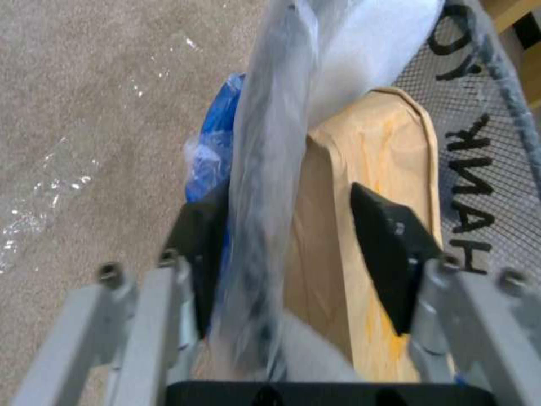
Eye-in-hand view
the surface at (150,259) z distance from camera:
0.31m
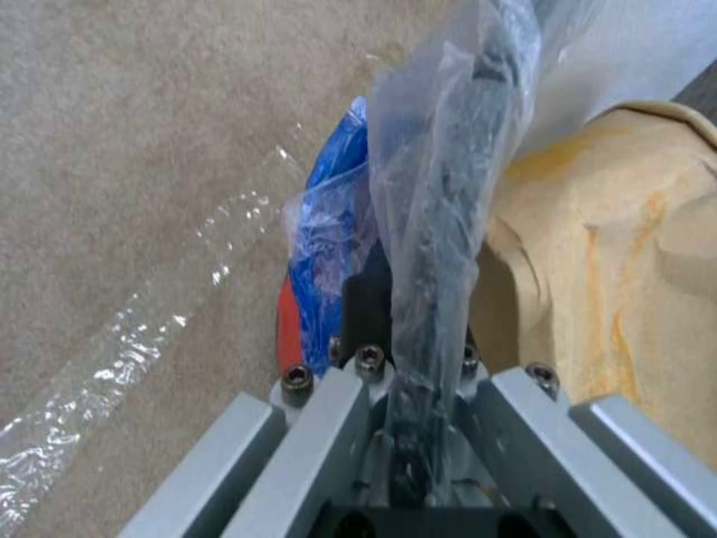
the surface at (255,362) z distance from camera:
0.33m
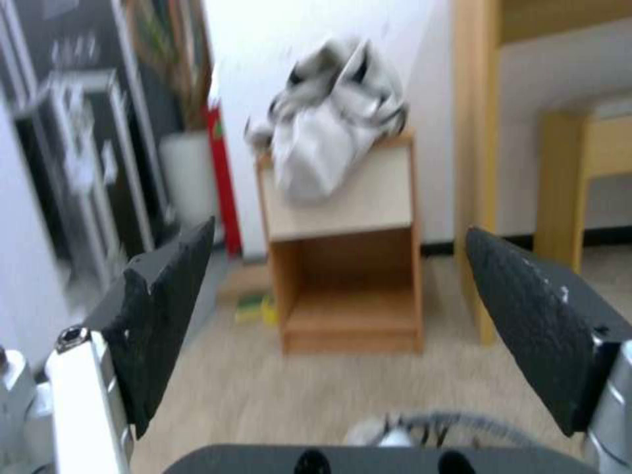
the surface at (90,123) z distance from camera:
1.34m
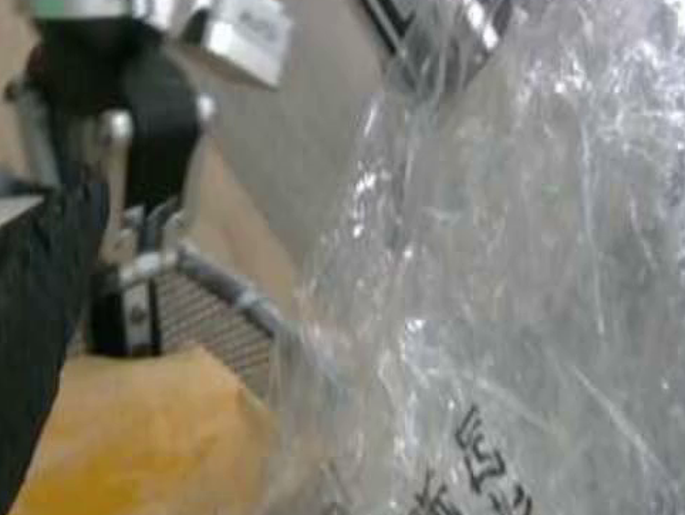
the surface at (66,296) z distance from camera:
0.11m
